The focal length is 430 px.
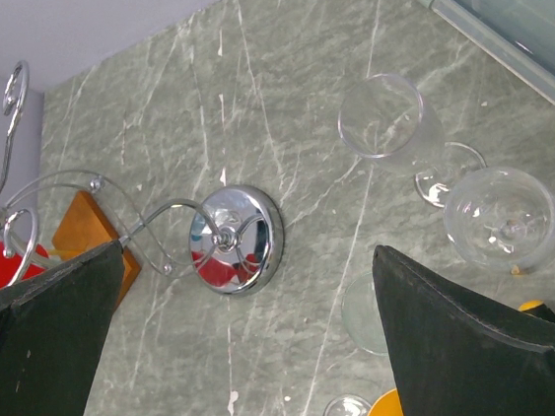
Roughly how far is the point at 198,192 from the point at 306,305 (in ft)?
0.765

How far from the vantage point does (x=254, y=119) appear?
583 millimetres

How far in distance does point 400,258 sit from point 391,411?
0.201m

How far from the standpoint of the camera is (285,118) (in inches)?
21.89

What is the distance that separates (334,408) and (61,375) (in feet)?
1.405

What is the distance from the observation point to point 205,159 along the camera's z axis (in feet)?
2.047

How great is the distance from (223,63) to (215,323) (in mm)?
375

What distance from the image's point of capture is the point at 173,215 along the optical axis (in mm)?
646

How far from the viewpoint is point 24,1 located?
64.5cm

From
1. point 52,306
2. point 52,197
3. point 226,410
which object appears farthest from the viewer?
point 52,197

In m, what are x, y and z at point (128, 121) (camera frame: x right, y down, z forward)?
(-0.261, -0.151, 0.736)

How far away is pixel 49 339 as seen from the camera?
3.82 inches

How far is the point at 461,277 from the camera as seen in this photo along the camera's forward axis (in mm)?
422

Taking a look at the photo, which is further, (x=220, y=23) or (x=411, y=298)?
(x=220, y=23)

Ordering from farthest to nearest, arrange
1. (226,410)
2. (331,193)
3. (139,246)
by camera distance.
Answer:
1. (139,246)
2. (226,410)
3. (331,193)

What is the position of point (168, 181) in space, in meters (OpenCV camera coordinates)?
(-0.172, -0.041, 0.662)

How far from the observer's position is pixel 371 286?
0.469 meters

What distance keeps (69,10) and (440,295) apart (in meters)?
0.763

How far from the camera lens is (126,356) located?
0.665 m

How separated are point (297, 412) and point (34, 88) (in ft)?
2.784

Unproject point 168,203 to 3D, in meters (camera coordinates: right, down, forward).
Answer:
(-0.169, -0.007, 0.654)

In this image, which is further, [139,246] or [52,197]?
[52,197]

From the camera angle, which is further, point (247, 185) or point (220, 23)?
point (220, 23)
